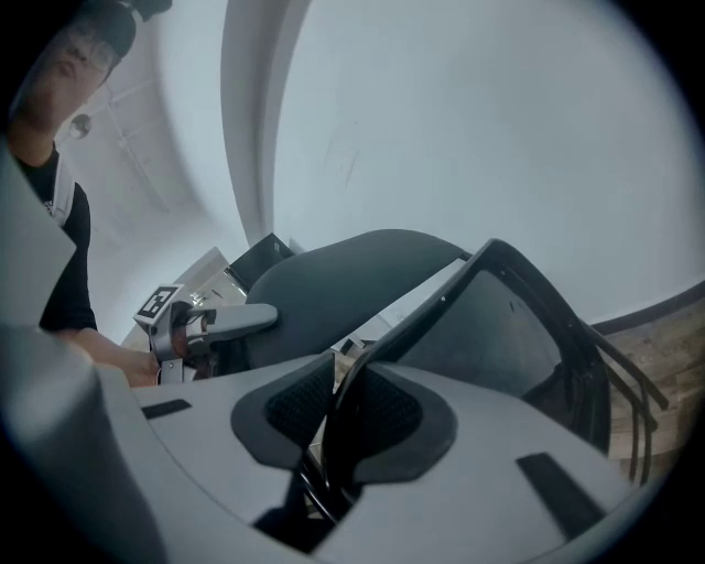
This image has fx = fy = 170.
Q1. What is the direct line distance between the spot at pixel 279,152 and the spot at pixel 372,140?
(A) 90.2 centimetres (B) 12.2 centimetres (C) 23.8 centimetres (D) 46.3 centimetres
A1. (D)

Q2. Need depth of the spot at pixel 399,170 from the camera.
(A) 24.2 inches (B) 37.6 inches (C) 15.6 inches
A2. (C)

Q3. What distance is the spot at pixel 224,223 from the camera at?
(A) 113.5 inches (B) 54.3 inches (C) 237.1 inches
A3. (B)

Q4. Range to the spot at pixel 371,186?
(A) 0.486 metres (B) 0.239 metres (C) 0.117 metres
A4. (A)

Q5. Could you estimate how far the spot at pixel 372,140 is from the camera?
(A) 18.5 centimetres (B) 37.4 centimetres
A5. (B)

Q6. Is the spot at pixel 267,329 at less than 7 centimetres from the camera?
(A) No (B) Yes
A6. (A)

